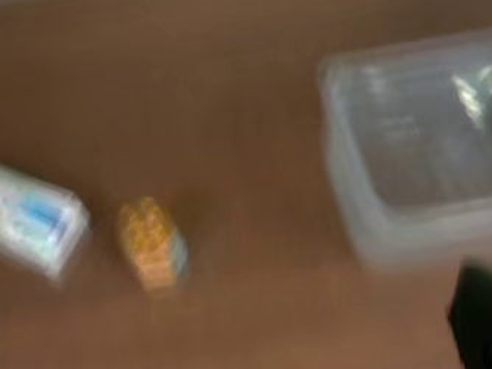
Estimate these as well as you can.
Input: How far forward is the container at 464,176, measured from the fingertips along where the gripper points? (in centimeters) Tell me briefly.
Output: 26.8 cm more.
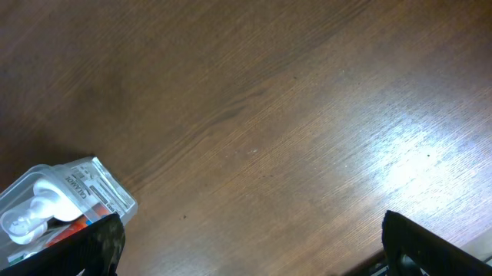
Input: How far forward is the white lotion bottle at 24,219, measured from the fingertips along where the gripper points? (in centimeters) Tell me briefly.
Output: 13.0 cm more.
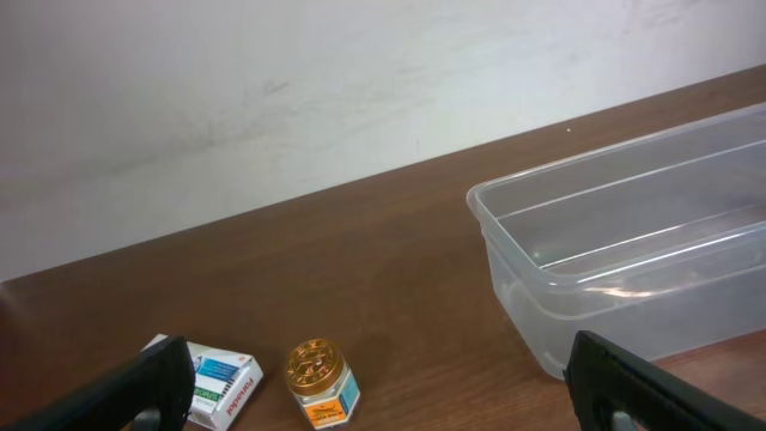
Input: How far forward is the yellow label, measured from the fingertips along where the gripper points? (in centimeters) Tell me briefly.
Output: 10.6 cm more.
